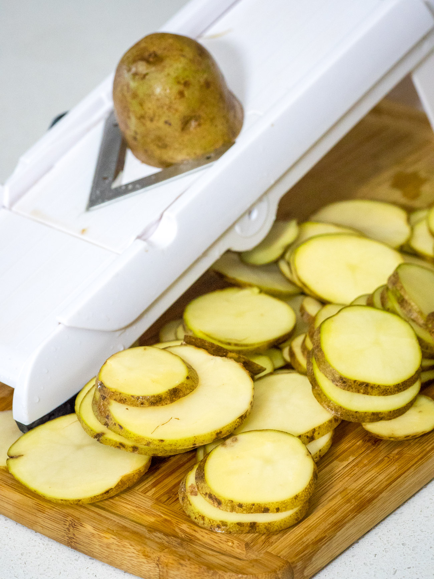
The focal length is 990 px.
Q: the depth at the sliced potato at (x=187, y=411), in m?
A: I'd estimate 0.477 m.
Q: Tell me how far into the scene the stack of potato slices at (x=251, y=484) sits, measured from the camera. Give it in m.
A: Around 0.451 m.
Q: Would the stainless steel v blade be more than 0.3 m from the camera in this shot? Return a boolean.
A: True
Q: Give the 3D distance separating the sliced potato at (x=187, y=411) and the stainless steel v blade at (x=117, y=162). Give it in m.
A: Somewhere around 0.189 m.
Q: In this photo, does the surface at (x=230, y=127) lie less than 1 m from the point the shot was taken from? Return a boolean.
A: True
Q: Using depth, how far is the surface at (x=219, y=388) from the stack of potato slices at (x=251, y=484), in m?
A: The distance is about 0.056 m.
Q: Tell me whether the surface at (x=219, y=388) is closer to the camera than the surface at (x=349, y=108). Return a boolean.
A: True
Q: For the log: distance between the surface at (x=244, y=170) and the surface at (x=230, y=127), in m?
A: Just about 0.036 m.
